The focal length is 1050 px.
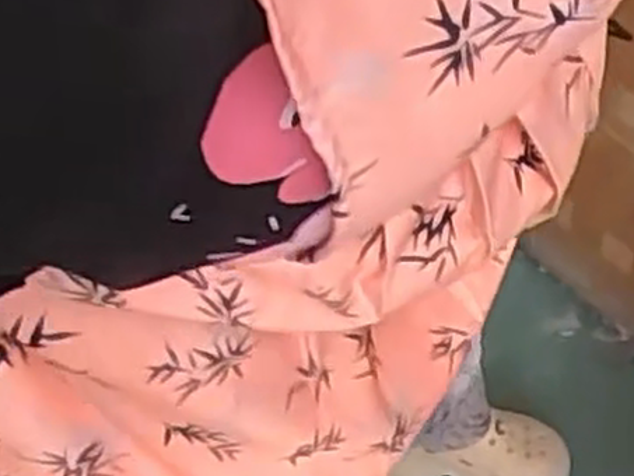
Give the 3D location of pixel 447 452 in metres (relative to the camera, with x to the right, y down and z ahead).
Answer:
(0.155, 0.257, 1.241)

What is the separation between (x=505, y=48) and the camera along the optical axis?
0.300 m

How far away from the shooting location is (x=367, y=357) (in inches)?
27.28

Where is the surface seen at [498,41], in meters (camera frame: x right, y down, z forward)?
(0.051, -0.055, 0.295)

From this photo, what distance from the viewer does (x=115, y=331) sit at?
22.99 inches

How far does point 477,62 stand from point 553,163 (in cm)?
25.9

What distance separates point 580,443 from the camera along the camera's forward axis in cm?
136.0

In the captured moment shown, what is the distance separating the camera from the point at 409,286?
522 mm

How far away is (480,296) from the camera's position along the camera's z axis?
30.65 inches

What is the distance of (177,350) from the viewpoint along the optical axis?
1.973 feet

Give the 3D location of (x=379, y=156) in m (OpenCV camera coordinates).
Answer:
(0.018, -0.023, 0.297)

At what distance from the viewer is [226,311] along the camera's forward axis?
54.4cm

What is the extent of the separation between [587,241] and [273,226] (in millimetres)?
1151

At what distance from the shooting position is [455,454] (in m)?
1.249
